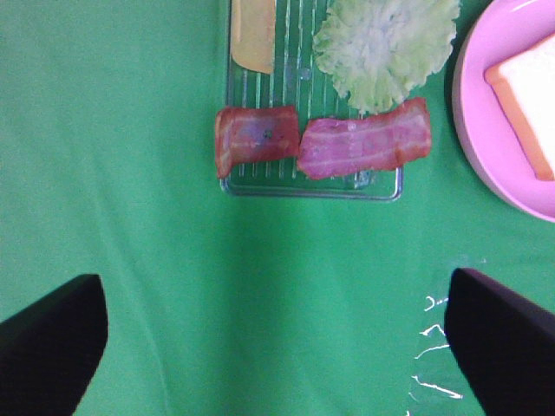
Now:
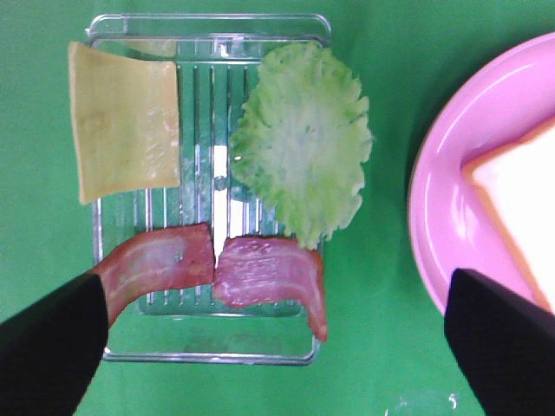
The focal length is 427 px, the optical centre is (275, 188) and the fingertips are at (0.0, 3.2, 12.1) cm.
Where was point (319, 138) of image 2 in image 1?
[405, 19]
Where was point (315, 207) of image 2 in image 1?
[401, 72]
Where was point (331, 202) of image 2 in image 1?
[422, 59]
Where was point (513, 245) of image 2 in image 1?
[526, 123]
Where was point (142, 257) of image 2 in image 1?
[241, 130]
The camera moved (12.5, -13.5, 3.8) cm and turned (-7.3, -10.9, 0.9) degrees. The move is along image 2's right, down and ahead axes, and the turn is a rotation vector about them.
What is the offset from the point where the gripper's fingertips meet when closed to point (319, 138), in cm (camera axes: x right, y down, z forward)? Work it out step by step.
Match in image 1: (405, 19)
Lens distortion: small
Without the rotation = (405, 19) rotated by (7.3, 10.9, -0.9) degrees = (509, -69)
Shift in y = -69 − 138 = -207 px
Pixels from centre = -69 − 188 = -257 px
Depth = (focal length × move down − pixels from centre × move ahead) / shift = (427 × (-13.5) − (-257) × 3.8) / (-207) = (-5764.5 − (-976.6)) / (-207) = -4787.9 / (-207) = 23.1 cm
Right of the camera = (x − centre x) × depth / focal length = (319 − 275) × 23.1 / 427 = 2.4 cm
Down from the camera = (y − centre y) × depth / focal length = (138 − 188) × 23.1 / 427 = -2.7 cm
From the fingertips = (right, down, depth) − fingertips = (2.4, -2.7, 23.1) − (0.0, 3.2, 12.1) = (2.4, -5.9, 11.0) cm
Between the fingers? no
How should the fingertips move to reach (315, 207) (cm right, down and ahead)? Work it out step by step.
Match in image 1: (401, 72)
Lens distortion: small
Without the rotation = (401, 72) rotated by (7.3, 10.9, -0.9) degrees = (502, -4)
Shift in y = -4 − 207 = -211 px
Pixels from centre = -4 − 188 = -192 px
Depth = (focal length × move down − pixels from centre × move ahead) / shift = (427 × (-13.5) − (-192) × 3.8) / (-211) = (-5764.5 − (-729.6)) / (-211) = -5034.9 / (-211) = 23.9 cm
Right of the camera = (x − centre x) × depth / focal length = (315 − 275) × 23.9 / 427 = 2.2 cm
Down from the camera = (y − centre y) × depth / focal length = (207 − 188) × 23.9 / 427 = 1.1 cm
From the fingertips = (right, down, depth) − fingertips = (2.2, 1.1, 23.9) − (0.0, 3.2, 12.1) = (2.2, -2.1, 11.8) cm
Between the fingers? no
